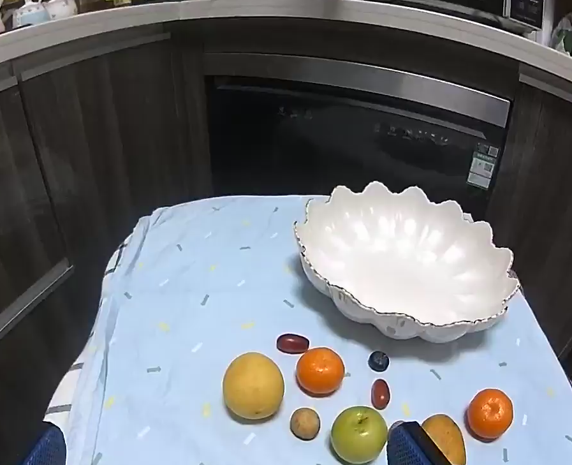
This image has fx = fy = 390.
[request] Let me know the depth of the surface at <70, 398>. Reply in plain English.
[reply] It's about 0.316 meters away.
[request] For my depth test, please say which of the surface at <332, 89> and the surface at <502, 77> is the farther object. Reply in plain English.
[reply] The surface at <332, 89> sits farther back.
[request] The surface at <332, 89> and the surface at <502, 77>: distance? Reply in plain English.
[reply] approx 0.309 meters
[request] how far past the surface at <439, 210> is the surface at <264, 117>, depth-wise
Reply in plain English.
[reply] I'd say 0.221 meters.
[request] How far away does the surface at <141, 308> sit from the point where this was shot? Reply in plain English.
[reply] About 0.424 meters from the camera.
[request] is the surface at <102, 32> further away than 0.2 meters from cam
True or false?
[reply] true
[request] Find the real distance, not the image one, between the surface at <70, 398> and the surface at <141, 308>. Reply in plain English.
[reply] It comes to 0.138 meters.
[request] Could you tell me how far apart the surface at <439, 210> and the surface at <102, 32> really are? Reply in plain English.
[reply] ~0.582 meters
